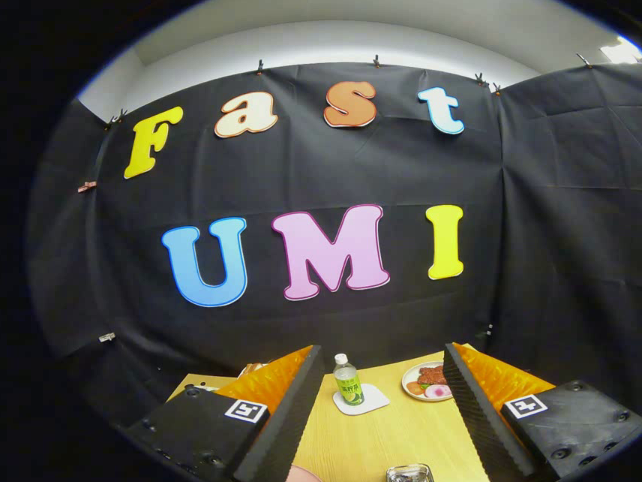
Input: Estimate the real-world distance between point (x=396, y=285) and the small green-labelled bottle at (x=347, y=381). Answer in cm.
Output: 42.2 centimetres or so.
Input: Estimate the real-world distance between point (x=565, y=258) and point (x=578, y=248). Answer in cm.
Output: 6.9 centimetres or so.
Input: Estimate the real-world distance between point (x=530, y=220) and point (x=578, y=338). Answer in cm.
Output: 56.1 centimetres or so.
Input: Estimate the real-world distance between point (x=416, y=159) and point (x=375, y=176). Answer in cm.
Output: 17.8 centimetres or so.
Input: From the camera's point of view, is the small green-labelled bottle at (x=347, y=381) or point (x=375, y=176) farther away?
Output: point (x=375, y=176)
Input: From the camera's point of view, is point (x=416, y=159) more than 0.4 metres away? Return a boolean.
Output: true
